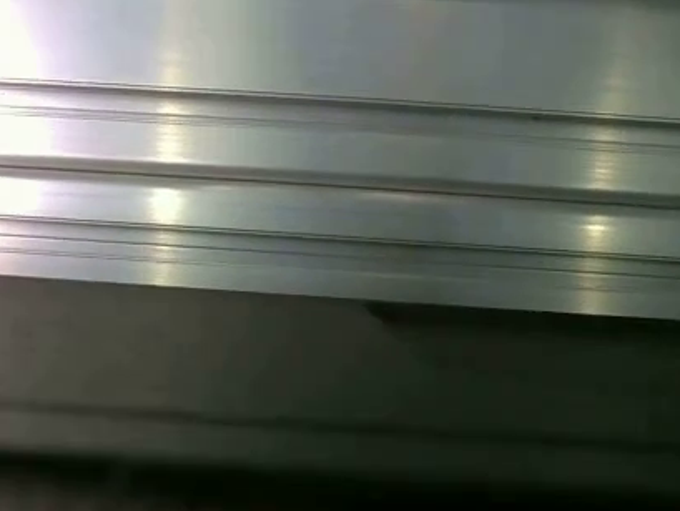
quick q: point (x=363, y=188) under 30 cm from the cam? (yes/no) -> Yes
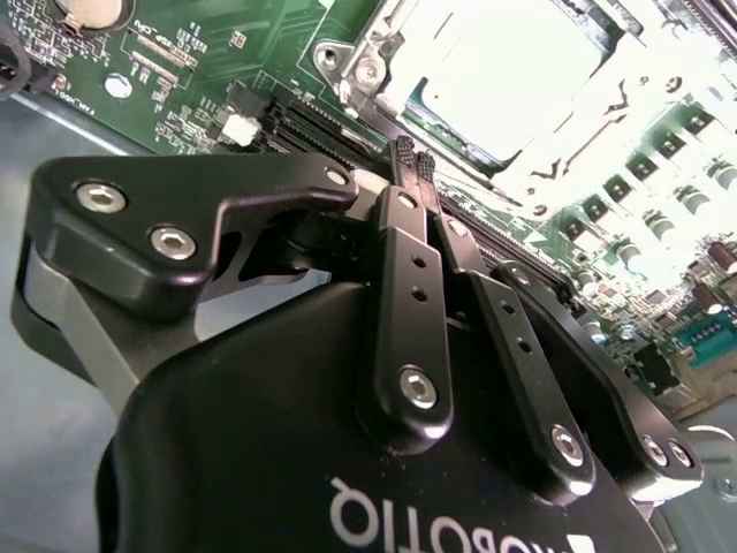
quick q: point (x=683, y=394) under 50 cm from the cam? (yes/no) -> Yes
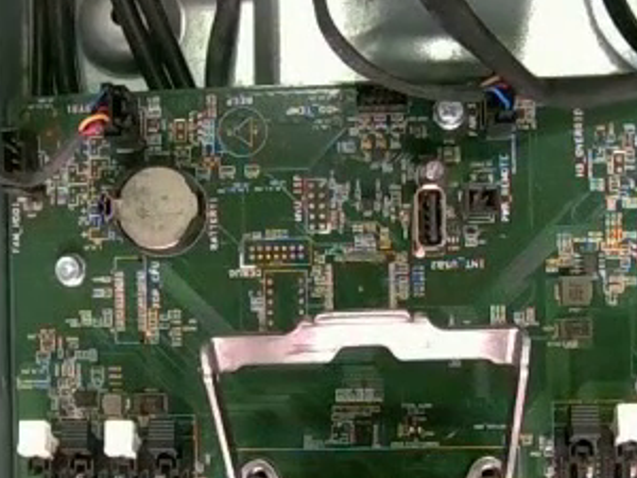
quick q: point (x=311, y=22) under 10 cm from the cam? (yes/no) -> No
